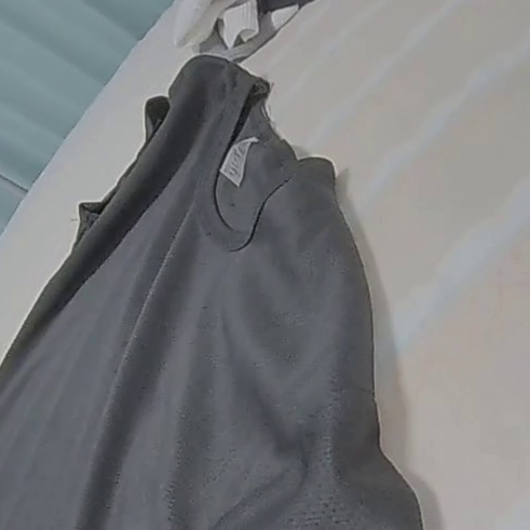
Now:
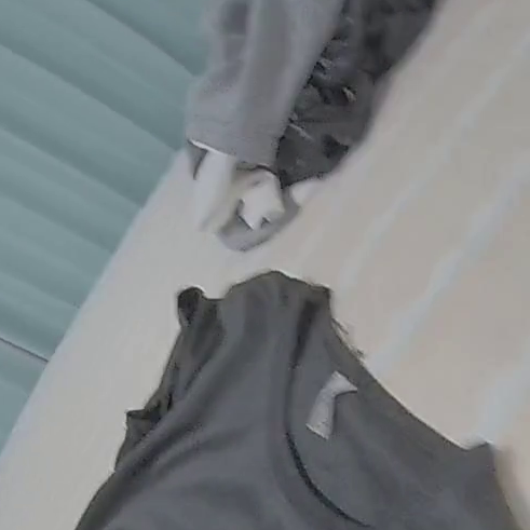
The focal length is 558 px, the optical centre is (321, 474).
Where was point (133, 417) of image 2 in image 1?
[85, 208]
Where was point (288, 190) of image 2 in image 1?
[267, 13]
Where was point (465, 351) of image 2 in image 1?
[372, 135]
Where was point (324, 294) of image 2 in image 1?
[265, 87]
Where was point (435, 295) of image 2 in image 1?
[362, 94]
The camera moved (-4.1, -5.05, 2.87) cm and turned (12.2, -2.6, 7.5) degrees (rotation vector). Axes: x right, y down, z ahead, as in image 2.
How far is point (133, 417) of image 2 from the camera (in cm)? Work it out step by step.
In image 1: (85, 208)
Lens distortion: too large to triangulate
Estimated depth: about 42.8 cm
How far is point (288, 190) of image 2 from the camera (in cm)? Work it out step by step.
In image 1: (267, 13)
Lens distortion: too large to triangulate
Estimated depth: about 40.4 cm
